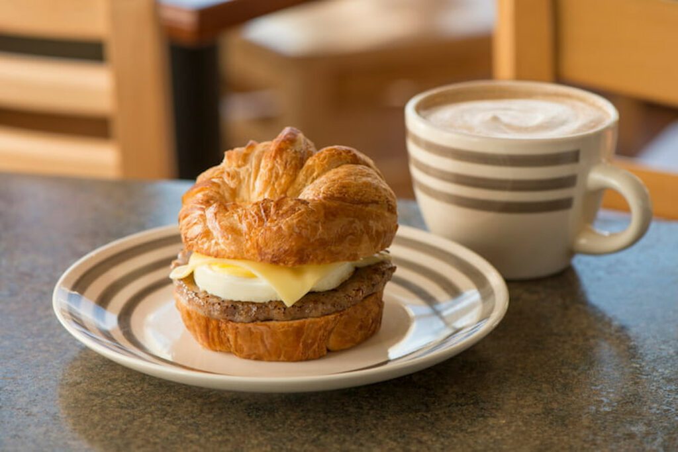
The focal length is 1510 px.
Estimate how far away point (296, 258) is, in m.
0.678
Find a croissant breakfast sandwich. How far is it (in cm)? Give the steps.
Pixel: (284, 249)
Edge pixels: (204, 347), (363, 156)
Size in pixels = sqrt((363 - 204)^2 + (347 - 156)^2) = 249 px
Real size ≈ 11.4 cm
Depth = focal length * real size / size in pixels = 1510 * 11.4 / 249 = 69.1 cm
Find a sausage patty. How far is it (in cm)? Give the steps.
Pixel: (277, 309)
Edge pixels: (177, 299), (385, 284)
Size in pixels = sqrt((385 - 177)^2 + (299 - 284)^2) = 209 px
Real size ≈ 9.6 cm
Depth = focal length * real size / size in pixels = 1510 * 9.6 / 209 = 69.4 cm
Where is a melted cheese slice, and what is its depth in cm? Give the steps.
Pixel: (267, 273)
Edge pixels: (171, 277), (385, 257)
Size in pixels = sqrt((385 - 171)^2 + (277 - 257)^2) = 215 px
Real size ≈ 9.8 cm
Depth = focal length * real size / size in pixels = 1510 * 9.8 / 215 = 68.8 cm
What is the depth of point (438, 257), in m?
0.782
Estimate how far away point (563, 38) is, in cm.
103.9
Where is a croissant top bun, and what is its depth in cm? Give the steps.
Pixel: (289, 204)
Edge pixels: (181, 208), (394, 202)
Size in pixels = sqrt((394 - 181)^2 + (208 - 202)^2) = 213 px
Real size ≈ 9.9 cm
Depth = focal length * real size / size in pixels = 1510 * 9.9 / 213 = 70.2 cm
